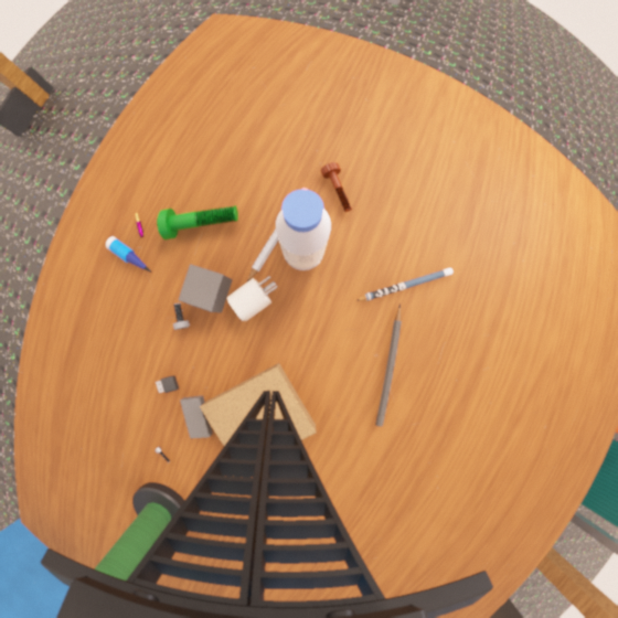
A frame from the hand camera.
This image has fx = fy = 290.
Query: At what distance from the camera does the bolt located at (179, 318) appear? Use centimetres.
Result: 31.8
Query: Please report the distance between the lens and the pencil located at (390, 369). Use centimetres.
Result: 32.4
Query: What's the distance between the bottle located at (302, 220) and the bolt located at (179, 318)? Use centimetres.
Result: 20.2
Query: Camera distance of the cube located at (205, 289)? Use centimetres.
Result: 29.2
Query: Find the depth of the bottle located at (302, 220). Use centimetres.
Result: 20.1
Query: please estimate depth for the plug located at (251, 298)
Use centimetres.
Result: 29.9
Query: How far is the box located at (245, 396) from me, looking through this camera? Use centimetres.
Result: 30.2
